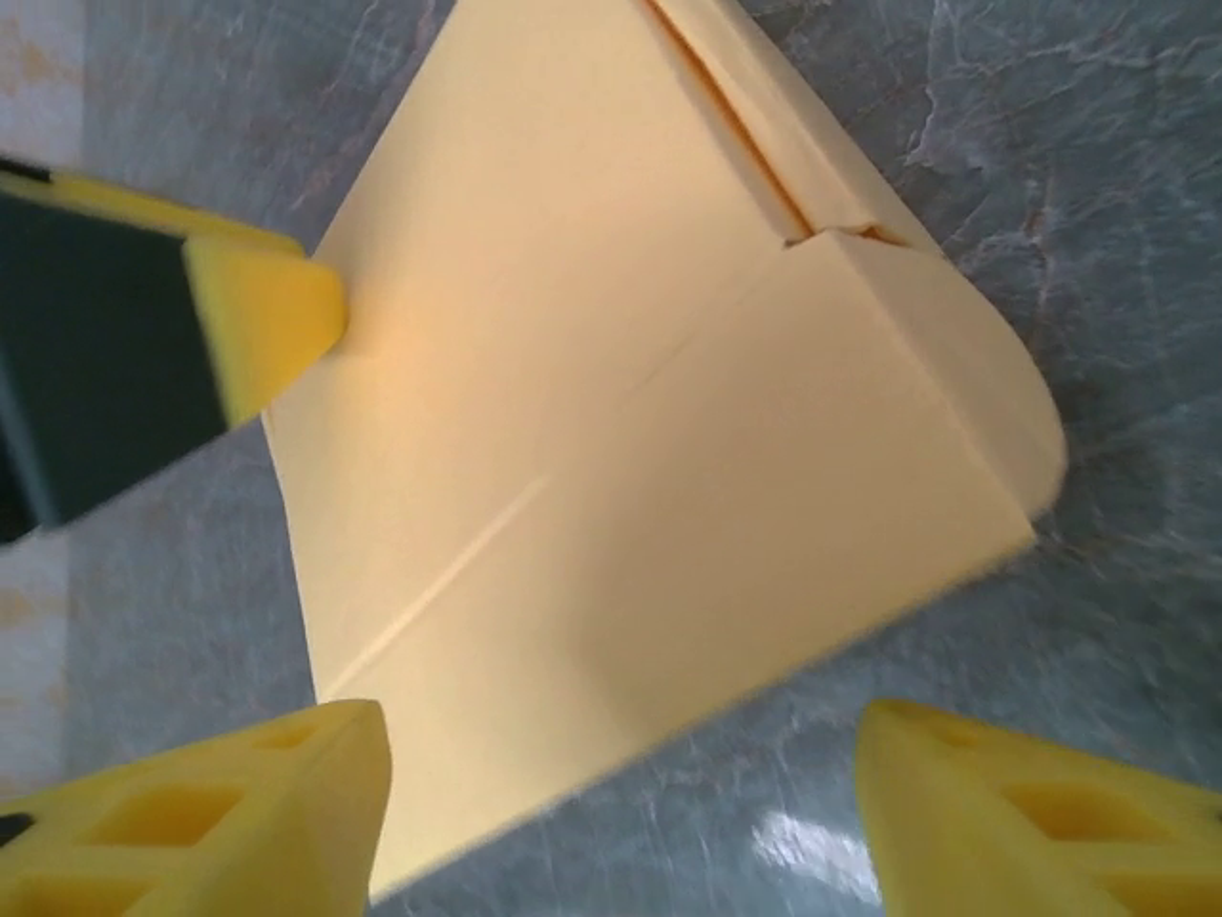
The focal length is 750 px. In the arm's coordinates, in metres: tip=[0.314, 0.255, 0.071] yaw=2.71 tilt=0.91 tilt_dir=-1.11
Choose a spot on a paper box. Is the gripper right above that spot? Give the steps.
Paper box: pixel (663, 415)
Going straight down, the gripper lands at: (669, 718)
Offset right in the image ≈ 0.000 m
Offset up in the image ≈ 0.041 m
Image right, in the arm's axes = (cos(yaw), sin(yaw)) = (cos(2.71), sin(2.71)) = (-0.908, 0.418)
Image up, in the arm's axes = (-sin(yaw), cos(yaw)) = (-0.418, -0.908)
Move = offset right × image right + offset up × image up = 0.000 × (-0.908, 0.418) + 0.041 × (-0.418, -0.908) = (-0.017, -0.037) m
New position = tip + move = (0.314, 0.255) + (-0.017, -0.037) = (0.297, 0.218) m
Distance to move = √((-0.017)² + (-0.037)²) = 0.041 m
Lined up (within 0.02 m)? 0.041 ≥ 0.02, so no
